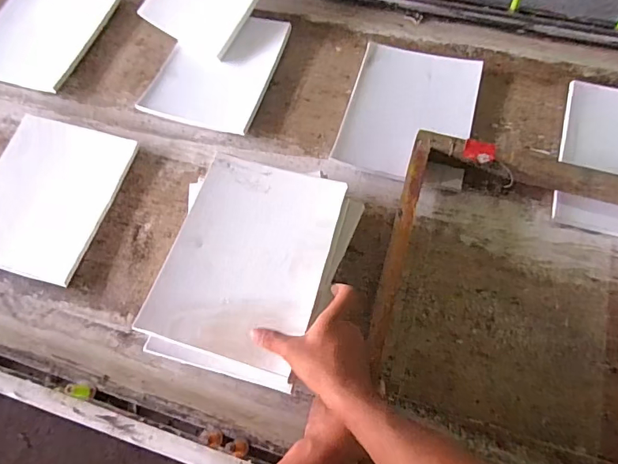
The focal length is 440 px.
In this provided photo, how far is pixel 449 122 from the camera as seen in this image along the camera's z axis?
2.485 ft

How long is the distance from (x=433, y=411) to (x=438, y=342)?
0.309ft

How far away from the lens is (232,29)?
828 millimetres

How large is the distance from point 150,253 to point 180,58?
37.8 cm

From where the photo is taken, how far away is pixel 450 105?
2.529 feet

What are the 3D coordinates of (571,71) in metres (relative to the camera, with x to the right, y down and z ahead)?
(0.474, -0.290, 0.795)

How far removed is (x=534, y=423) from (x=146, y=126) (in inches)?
30.11

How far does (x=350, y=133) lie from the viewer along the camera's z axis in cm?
75.5

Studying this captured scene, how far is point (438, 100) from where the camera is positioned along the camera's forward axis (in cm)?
77.7

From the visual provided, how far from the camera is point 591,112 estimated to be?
73.8 centimetres

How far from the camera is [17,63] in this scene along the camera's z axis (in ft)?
2.715

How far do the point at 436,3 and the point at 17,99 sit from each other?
0.809m

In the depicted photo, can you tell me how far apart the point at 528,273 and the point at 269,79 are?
550 mm

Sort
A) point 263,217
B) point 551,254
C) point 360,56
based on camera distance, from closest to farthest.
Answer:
1. point 263,217
2. point 551,254
3. point 360,56

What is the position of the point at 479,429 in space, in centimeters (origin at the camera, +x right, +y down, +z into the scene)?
(22.6, 26.2, 58.3)

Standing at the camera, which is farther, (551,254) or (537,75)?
(537,75)

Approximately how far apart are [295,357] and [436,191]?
38.6cm

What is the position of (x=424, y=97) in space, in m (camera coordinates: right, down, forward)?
(0.204, -0.238, 0.781)

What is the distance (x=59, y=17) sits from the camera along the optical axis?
85.8 centimetres

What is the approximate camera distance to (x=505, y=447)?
57.1 centimetres

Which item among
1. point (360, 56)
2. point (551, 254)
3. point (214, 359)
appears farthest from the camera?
point (360, 56)

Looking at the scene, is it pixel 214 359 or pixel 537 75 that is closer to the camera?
pixel 214 359

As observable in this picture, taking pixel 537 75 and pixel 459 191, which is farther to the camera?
pixel 537 75
